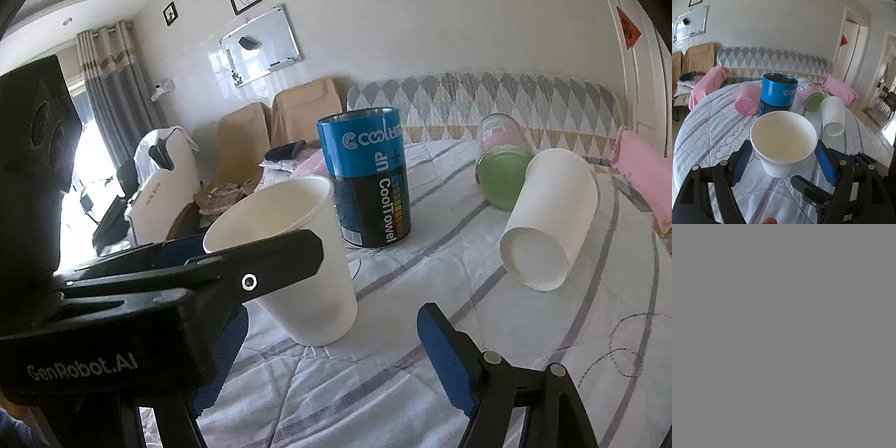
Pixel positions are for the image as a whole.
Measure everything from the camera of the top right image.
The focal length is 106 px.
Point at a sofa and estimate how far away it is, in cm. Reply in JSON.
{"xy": [771, 60], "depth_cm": 114.7}
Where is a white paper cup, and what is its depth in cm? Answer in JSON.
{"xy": [782, 143], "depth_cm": 11.6}
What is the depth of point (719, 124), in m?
0.20
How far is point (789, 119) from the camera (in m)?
0.14
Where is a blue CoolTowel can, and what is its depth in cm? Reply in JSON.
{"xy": [777, 94], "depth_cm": 16.8}
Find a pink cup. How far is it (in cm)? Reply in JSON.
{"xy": [748, 99], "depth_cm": 21.5}
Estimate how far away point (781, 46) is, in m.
1.23
